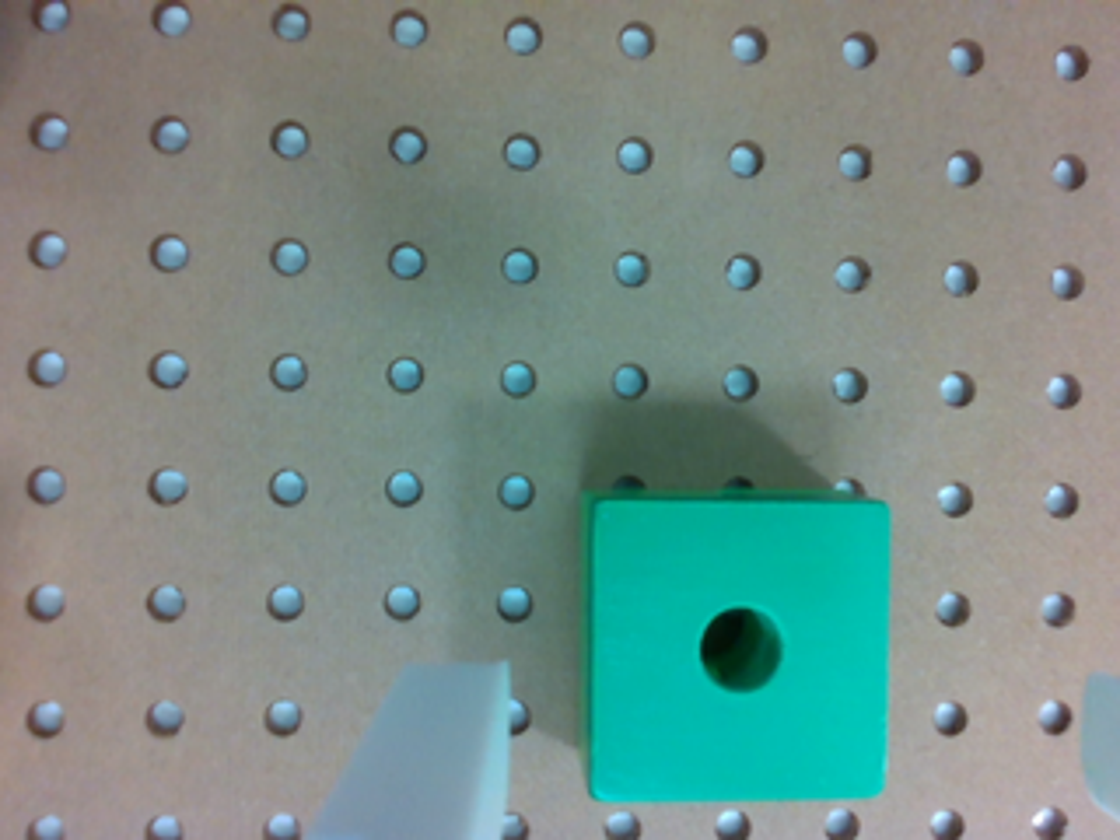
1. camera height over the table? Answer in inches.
Roughly 9.1 inches.
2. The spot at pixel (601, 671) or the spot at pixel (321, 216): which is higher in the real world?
The spot at pixel (601, 671).
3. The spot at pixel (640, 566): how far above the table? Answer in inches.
Roughly 1.2 inches.
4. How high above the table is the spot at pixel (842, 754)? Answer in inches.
Roughly 1.2 inches.
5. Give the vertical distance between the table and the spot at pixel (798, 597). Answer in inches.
Roughly 1.2 inches.
